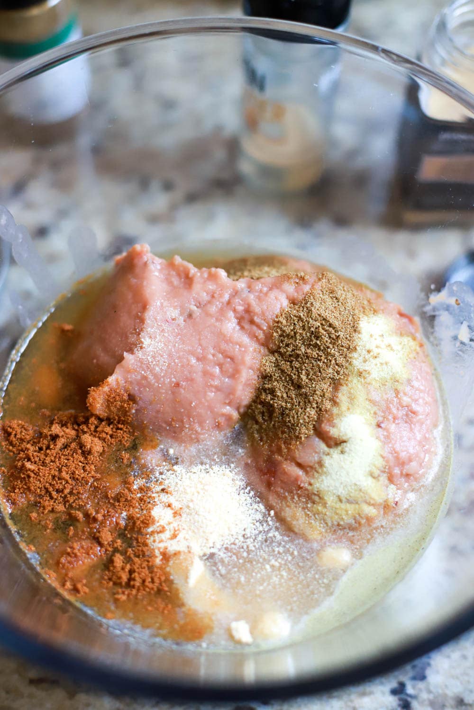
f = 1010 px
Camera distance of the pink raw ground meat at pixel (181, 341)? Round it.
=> About 39 centimetres.
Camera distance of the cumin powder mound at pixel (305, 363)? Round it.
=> About 38 centimetres.
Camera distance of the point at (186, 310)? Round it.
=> About 39 centimetres.
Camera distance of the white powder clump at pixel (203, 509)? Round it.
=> About 38 centimetres.
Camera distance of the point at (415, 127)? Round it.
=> About 43 centimetres.
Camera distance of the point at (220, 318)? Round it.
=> About 39 centimetres.
